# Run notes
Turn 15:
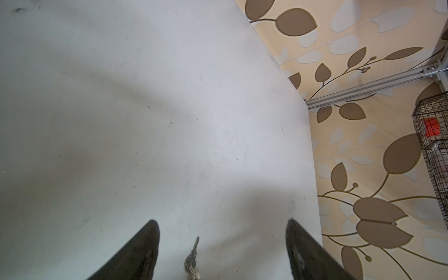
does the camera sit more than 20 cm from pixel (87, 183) nope
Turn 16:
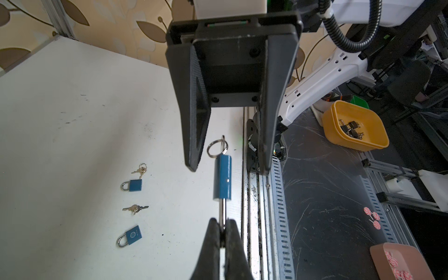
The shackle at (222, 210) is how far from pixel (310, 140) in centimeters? 62.6
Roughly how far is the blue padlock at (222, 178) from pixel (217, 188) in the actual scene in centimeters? 0.6
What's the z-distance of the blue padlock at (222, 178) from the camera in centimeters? 9.4
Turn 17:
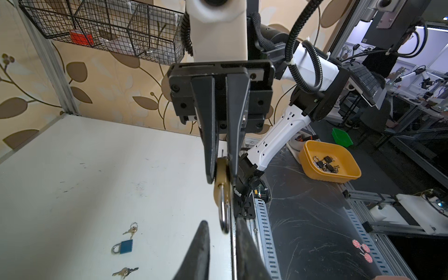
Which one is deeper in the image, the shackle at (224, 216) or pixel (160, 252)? pixel (160, 252)
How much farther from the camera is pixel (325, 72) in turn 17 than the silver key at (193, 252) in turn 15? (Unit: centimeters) 15.3
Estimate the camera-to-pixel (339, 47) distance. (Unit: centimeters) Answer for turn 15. 48.9
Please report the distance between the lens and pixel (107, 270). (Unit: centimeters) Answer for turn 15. 6.0
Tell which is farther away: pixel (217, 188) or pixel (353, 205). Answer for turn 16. pixel (353, 205)
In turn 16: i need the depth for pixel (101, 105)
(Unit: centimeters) 45.9
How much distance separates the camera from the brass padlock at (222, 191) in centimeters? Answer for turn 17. 9.9
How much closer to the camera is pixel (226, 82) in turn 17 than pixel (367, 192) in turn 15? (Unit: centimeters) 45.9
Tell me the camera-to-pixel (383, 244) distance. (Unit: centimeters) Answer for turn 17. 53.9
